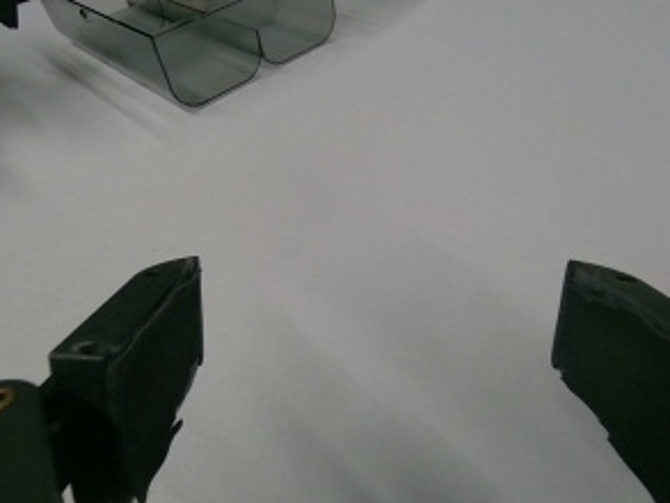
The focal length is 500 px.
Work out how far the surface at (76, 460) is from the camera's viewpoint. 0.066m.
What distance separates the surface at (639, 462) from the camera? 0.076m.
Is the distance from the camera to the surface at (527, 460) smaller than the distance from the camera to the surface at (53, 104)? Yes.
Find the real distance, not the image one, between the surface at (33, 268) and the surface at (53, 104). 0.156m.
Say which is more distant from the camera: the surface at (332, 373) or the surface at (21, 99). The surface at (21, 99).
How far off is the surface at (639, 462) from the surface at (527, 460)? 0.054m.
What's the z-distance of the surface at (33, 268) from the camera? 0.205m.
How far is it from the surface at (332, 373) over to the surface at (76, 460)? 0.093m.
